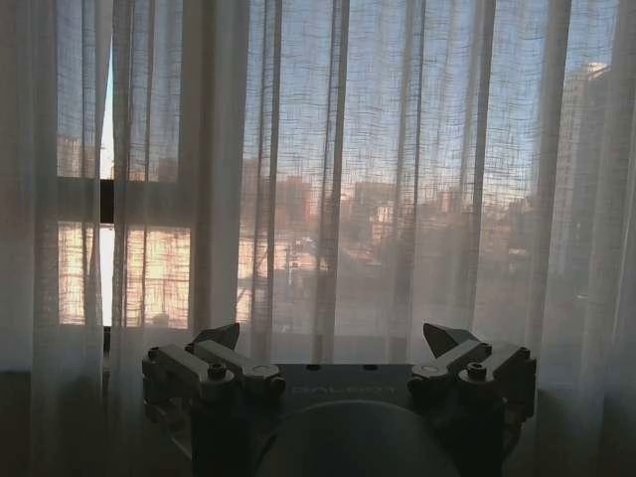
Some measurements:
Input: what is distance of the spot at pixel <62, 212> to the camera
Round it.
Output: About 84 centimeters
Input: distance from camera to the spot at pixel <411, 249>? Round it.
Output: About 83 centimeters
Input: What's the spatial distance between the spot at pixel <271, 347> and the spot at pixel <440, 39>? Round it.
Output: About 75 centimeters
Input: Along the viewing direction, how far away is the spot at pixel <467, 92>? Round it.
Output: About 82 centimeters
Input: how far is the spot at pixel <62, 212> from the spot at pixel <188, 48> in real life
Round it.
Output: About 44 centimeters
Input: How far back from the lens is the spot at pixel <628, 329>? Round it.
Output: About 84 centimeters
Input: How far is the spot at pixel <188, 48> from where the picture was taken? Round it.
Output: About 79 centimeters
